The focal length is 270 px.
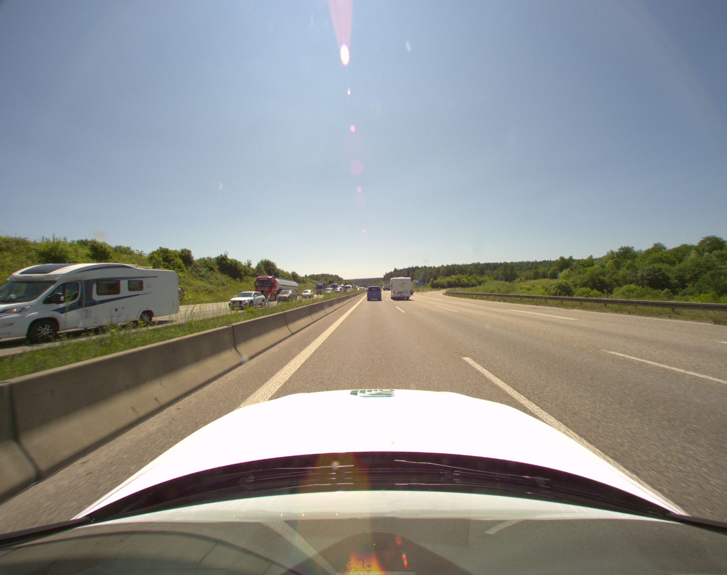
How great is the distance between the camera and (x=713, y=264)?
75977mm

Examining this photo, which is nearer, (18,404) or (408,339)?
(18,404)

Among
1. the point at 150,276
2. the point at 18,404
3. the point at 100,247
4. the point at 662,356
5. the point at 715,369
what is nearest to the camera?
the point at 18,404

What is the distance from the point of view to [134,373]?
11.2ft

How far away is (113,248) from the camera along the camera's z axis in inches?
1526

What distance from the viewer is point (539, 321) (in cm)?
1170

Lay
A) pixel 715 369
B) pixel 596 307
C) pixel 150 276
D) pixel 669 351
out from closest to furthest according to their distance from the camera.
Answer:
pixel 715 369, pixel 669 351, pixel 150 276, pixel 596 307

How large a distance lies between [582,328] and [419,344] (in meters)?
6.96

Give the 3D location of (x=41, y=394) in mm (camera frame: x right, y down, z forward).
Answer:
(-2856, 936, 2486)

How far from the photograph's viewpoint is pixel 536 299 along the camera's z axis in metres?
25.0

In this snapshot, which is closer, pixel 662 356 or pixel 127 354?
pixel 127 354

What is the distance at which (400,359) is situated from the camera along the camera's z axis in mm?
5798

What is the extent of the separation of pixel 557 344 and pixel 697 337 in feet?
15.4

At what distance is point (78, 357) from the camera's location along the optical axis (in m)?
3.47

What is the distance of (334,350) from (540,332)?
6914 millimetres

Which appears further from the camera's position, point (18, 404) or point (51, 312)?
point (51, 312)

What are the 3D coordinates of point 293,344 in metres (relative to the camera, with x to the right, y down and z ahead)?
(-1.97, 1.58, 7.71)

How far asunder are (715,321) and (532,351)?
1143cm

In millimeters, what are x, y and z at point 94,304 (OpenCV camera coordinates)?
(-10351, 650, 10698)

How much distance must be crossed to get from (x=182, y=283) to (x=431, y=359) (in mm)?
15860

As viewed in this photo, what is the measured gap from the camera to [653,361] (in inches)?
207

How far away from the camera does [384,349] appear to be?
6.79m

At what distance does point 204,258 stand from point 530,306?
58.3 metres
